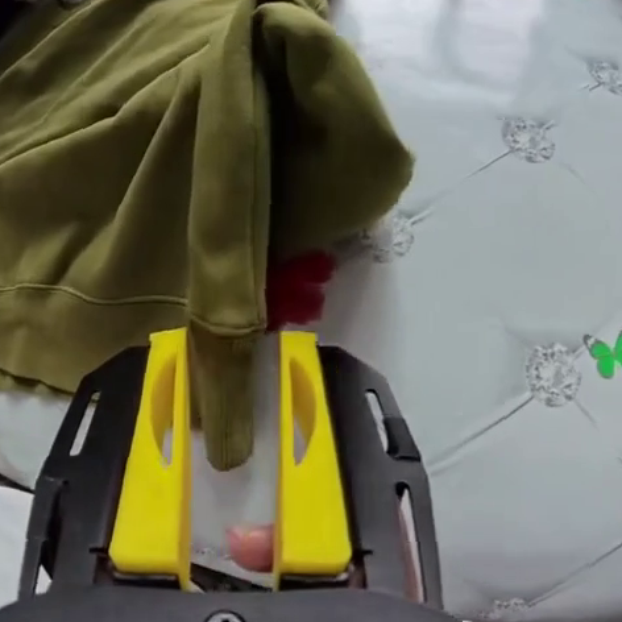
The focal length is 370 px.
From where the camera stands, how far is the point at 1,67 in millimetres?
431

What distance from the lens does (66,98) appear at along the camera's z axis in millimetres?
328

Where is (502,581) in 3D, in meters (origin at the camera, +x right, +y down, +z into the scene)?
(0.150, 0.181, 0.208)

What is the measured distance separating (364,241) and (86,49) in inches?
16.31

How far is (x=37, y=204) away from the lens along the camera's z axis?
288mm

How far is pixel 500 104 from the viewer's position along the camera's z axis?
0.273m

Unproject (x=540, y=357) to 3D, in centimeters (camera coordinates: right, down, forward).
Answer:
(15.9, 2.8, 23.4)

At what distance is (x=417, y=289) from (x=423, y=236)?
3.9cm

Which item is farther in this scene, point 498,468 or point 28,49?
point 28,49

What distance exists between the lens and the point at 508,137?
26.7cm

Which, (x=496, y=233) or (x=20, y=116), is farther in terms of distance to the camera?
(x=20, y=116)

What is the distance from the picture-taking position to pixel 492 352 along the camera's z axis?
240mm

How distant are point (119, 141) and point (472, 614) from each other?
0.466 meters

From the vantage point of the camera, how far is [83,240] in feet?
0.977

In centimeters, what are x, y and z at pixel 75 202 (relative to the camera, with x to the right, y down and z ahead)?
(-21.1, -10.7, 28.8)

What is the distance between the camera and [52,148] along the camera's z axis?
26.9cm

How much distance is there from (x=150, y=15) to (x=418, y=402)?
42.2 cm

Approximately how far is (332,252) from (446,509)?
0.193 m

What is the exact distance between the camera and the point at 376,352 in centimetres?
25.2

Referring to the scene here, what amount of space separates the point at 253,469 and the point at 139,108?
293 millimetres

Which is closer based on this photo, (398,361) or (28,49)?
(398,361)
